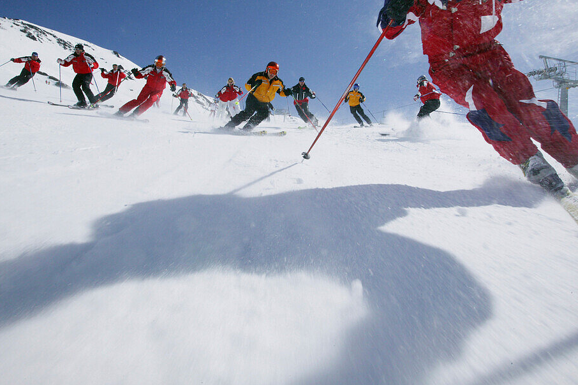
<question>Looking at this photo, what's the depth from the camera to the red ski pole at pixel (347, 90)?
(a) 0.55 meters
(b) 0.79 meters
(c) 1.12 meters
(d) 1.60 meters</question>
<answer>d</answer>
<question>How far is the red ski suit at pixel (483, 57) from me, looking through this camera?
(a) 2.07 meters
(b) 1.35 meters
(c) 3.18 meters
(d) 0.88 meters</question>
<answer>b</answer>
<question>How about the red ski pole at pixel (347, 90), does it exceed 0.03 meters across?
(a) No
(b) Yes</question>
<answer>a</answer>
